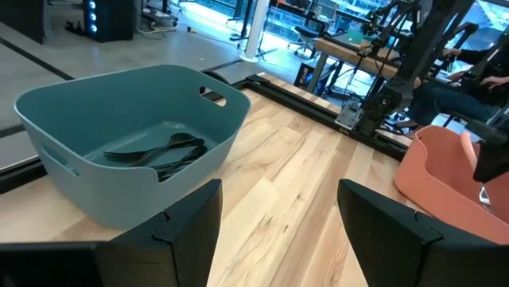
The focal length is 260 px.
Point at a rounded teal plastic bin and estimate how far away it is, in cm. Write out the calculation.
Location: (117, 112)
Edge pixels: (49, 175), (227, 85)
Apparent size = sqrt((227 - 49)**2 + (175 - 85)**2) = 199 px
True size ~ 28.1 cm
Distance from the camera = focal length * true size / apparent size = 260 * 28.1 / 199 = 36.7 cm
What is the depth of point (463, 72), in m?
1.997
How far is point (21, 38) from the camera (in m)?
2.338
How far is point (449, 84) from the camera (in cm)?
202.0
